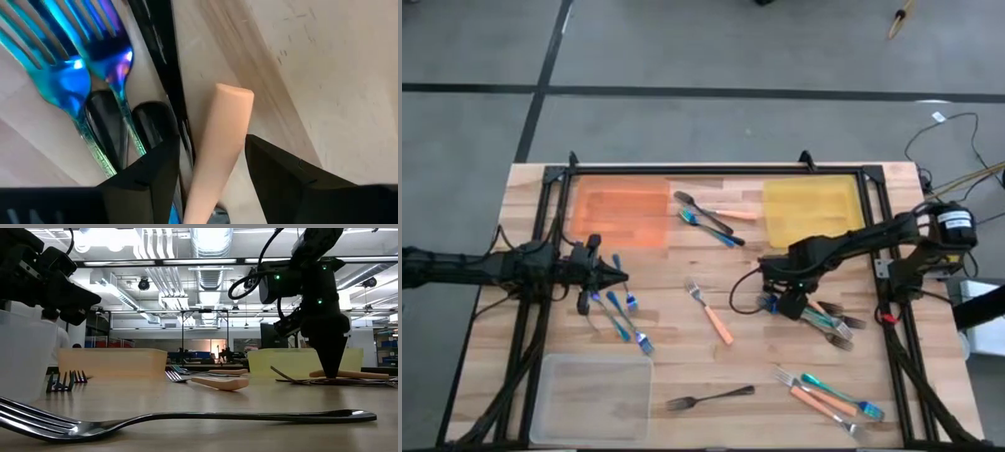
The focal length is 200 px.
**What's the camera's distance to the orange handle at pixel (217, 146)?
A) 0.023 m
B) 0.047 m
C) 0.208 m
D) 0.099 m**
D

